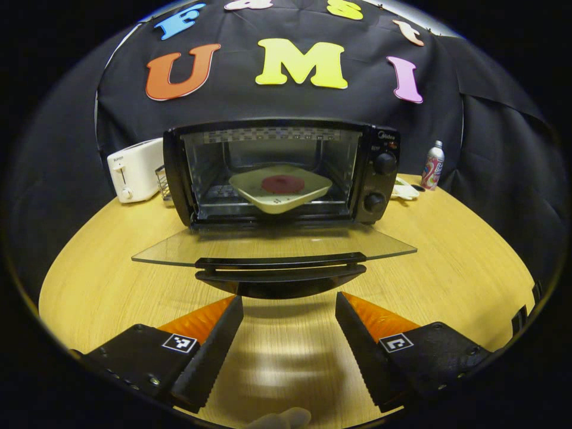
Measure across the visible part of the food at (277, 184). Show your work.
Actual size ≈ 6.9 cm
Opposite edges: (261, 184), (304, 184)
Apparent size = 304 − 261 = 43 px
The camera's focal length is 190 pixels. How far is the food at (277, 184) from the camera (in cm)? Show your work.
Depth = focal length × actual size / apparent size = 190 × 6.9 / 43 = 30.5 cm
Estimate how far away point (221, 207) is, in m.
0.280
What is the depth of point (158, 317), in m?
0.149
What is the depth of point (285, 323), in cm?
16.7
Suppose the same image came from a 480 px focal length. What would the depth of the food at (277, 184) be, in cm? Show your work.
Depth = focal length × actual size / apparent size = 480 × 6.9 / 43 = 77.0 cm
